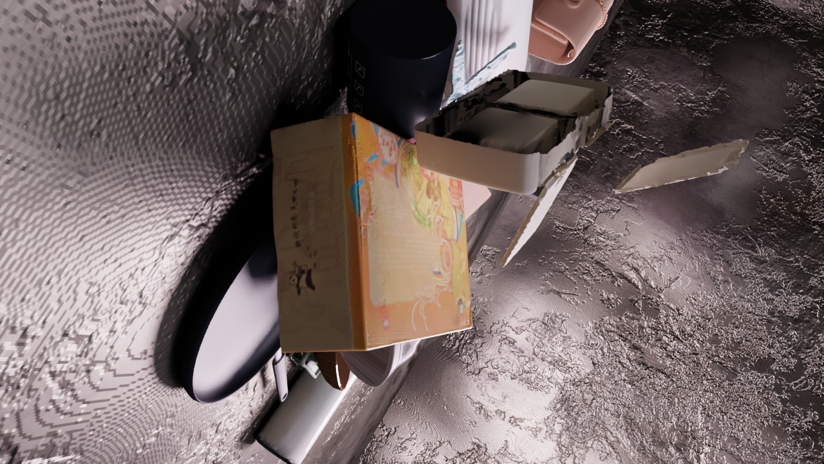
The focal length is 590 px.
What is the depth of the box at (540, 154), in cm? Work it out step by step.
Edge pixels: (416, 127), (747, 144)
True size ≈ 23.6 cm
Apparent size = sqrt((747 - 416)^2 + (144 - 127)^2) = 331 px
Depth = focal length * true size / apparent size = 590 * 23.6 / 331 = 42.1 cm
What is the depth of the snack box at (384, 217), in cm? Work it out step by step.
Edge pixels: (353, 113), (353, 350)
True size ≈ 17.9 cm
Apparent size = 350 - 113 = 237 px
Depth = focal length * true size / apparent size = 590 * 17.9 / 237 = 44.6 cm
